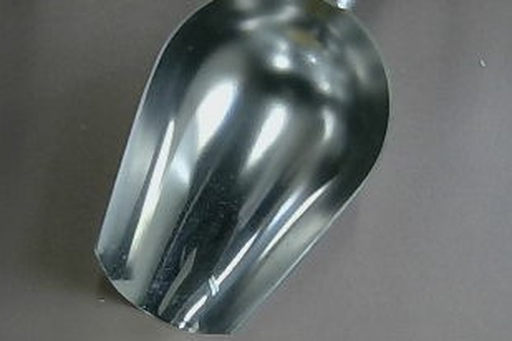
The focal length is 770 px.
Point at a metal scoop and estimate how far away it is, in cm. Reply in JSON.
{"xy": [249, 163], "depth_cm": 32.0}
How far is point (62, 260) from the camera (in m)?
0.338
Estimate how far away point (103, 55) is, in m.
0.340
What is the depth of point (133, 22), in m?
0.341
